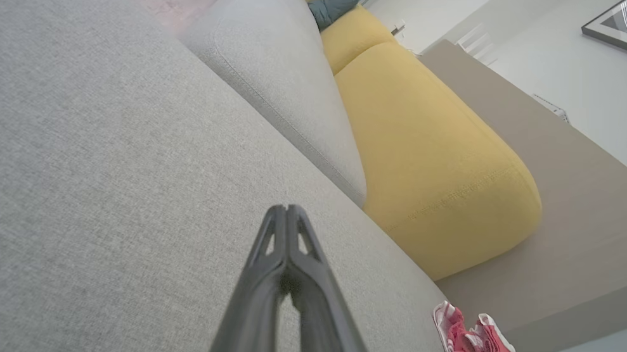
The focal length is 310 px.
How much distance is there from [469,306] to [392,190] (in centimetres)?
38.4

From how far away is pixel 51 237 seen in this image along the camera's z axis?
13.8 centimetres

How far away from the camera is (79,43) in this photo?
22.4 cm

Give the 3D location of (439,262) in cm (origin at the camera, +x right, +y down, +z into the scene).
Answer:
(34.2, 23.8, 86.9)

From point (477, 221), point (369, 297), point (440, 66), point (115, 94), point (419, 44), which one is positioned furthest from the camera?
point (419, 44)

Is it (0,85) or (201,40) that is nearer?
(0,85)

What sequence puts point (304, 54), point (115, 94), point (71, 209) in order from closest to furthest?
point (71, 209) < point (115, 94) < point (304, 54)

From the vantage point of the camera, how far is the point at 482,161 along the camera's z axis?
0.755 meters

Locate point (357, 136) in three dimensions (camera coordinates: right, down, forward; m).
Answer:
(0.156, -0.140, 1.131)

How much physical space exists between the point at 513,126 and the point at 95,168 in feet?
4.255

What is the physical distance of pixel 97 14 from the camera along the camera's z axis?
0.266 m

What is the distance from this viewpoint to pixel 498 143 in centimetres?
80.4

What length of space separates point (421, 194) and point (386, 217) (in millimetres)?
105

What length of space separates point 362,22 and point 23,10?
196.0 centimetres

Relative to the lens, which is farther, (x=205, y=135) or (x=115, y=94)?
(x=205, y=135)

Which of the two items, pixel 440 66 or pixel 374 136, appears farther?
pixel 440 66

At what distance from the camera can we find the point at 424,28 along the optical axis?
6.731 feet

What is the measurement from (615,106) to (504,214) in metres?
0.908

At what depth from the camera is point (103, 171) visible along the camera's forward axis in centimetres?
17.8

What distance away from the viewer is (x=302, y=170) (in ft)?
1.426

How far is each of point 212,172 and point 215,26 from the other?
497mm

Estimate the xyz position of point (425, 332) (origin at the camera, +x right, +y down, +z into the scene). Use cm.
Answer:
(16.0, 22.4, 44.7)

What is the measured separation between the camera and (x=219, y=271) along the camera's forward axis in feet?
0.683
